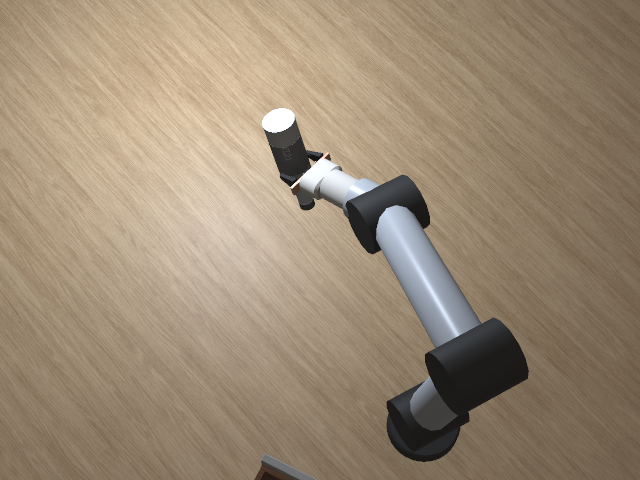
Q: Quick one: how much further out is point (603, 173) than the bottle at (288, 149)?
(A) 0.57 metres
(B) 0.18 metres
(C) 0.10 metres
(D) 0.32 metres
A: D
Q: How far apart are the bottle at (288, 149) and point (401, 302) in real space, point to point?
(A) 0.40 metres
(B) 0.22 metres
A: A
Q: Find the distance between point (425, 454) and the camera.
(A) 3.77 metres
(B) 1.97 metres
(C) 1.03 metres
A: B
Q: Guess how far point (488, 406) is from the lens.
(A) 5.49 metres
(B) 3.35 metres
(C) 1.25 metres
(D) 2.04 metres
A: D
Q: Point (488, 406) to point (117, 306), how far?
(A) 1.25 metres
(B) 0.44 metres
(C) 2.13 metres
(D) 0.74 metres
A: D
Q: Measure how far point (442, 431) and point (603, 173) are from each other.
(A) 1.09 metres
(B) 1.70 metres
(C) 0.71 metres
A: C
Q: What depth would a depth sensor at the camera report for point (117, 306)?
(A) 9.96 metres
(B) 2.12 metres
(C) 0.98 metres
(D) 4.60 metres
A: B
